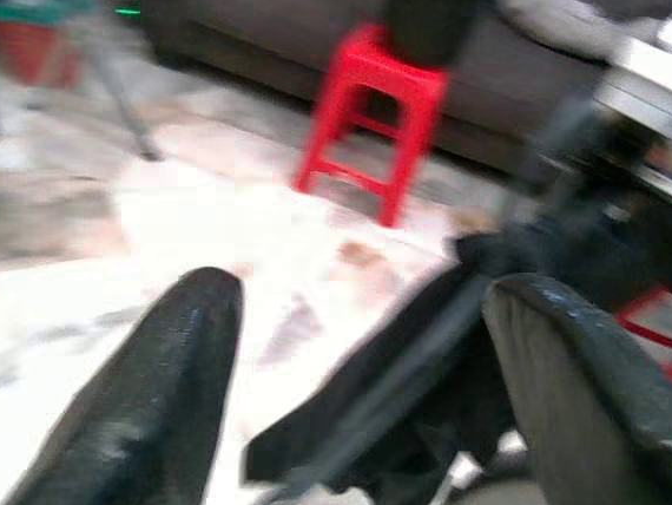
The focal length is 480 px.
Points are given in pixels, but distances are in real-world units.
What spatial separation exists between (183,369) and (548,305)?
6.0 centimetres

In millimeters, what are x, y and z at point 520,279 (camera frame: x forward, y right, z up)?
(92, 36, -5)

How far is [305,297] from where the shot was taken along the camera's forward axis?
43.71 inches

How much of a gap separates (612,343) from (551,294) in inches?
0.62

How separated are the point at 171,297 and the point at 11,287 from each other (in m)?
1.09

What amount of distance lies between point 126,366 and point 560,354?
0.06 metres

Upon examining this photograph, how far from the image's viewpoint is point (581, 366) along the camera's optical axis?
0.07 m

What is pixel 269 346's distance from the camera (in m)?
1.02

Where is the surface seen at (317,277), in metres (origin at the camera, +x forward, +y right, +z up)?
(1.152, -0.043, -0.061)

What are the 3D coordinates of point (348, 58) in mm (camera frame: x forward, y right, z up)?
(1087, 29, 438)

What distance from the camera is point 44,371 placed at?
887mm

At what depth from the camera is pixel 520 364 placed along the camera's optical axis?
8.9 centimetres

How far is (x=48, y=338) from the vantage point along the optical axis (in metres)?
0.92

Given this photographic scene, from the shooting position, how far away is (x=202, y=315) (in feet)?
0.25

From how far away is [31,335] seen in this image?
0.92 metres

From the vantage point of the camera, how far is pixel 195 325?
0.07 metres

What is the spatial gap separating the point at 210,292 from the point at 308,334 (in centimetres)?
98.7

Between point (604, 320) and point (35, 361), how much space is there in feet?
3.41
